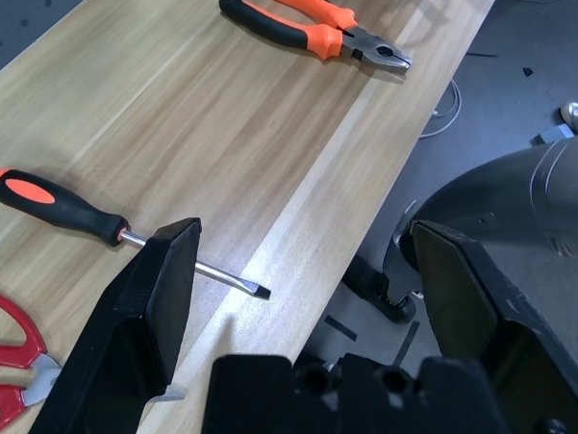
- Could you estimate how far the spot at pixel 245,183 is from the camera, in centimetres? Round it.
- 25 cm.
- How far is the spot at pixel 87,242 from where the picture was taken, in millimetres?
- 228 mm.
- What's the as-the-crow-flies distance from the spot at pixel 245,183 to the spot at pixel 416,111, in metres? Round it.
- 0.14 m.
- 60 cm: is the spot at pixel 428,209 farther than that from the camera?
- Nope.
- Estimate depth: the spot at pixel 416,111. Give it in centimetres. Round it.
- 28 cm.
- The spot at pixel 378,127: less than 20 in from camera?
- Yep.
